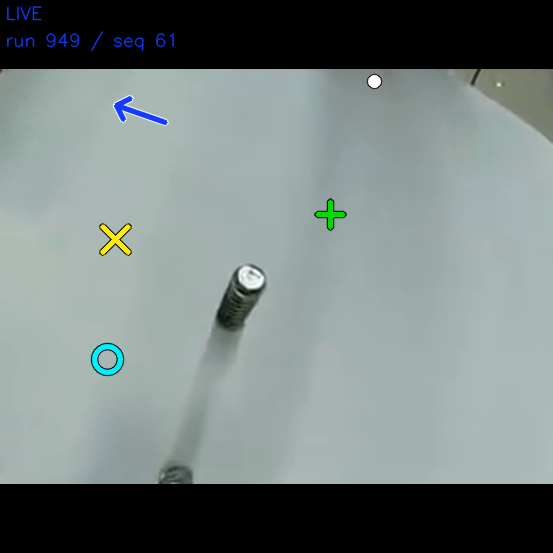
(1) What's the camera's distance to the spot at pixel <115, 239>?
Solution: 21.5 centimeters
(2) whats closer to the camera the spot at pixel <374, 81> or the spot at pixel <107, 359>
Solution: the spot at pixel <107, 359>
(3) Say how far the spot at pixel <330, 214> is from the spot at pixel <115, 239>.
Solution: 13.8 centimeters
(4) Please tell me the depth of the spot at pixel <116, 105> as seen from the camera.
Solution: 25.8 centimeters
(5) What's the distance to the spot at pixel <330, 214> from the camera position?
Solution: 26.1 centimeters
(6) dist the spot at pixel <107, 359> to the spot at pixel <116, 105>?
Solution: 18.9 centimeters
